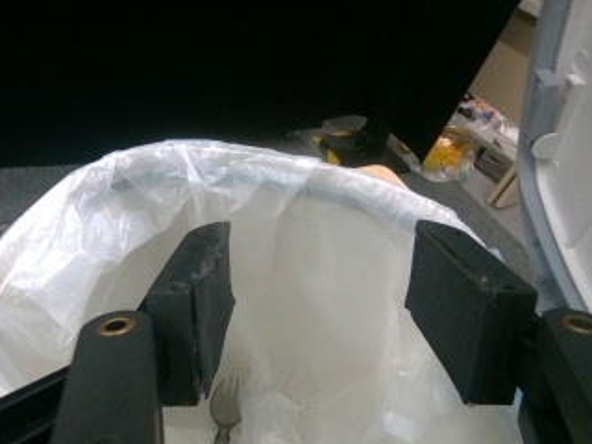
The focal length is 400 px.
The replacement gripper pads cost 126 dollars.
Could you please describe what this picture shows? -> Two black gripper fingers are held open over a container lined with a whitish plastic bag, with a grey fork inside and some clutter on the floor behind.
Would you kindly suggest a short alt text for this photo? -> Gripper above a fork in a lined bin
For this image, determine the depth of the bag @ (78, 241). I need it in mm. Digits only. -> 161
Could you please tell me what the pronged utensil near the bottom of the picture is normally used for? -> Picking up and eating food
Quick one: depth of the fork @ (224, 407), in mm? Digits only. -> 302
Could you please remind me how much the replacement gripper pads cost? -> The replacement gripper pads cost 126 dollars.
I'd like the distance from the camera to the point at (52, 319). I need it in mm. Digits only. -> 145
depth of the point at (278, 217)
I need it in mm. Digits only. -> 217
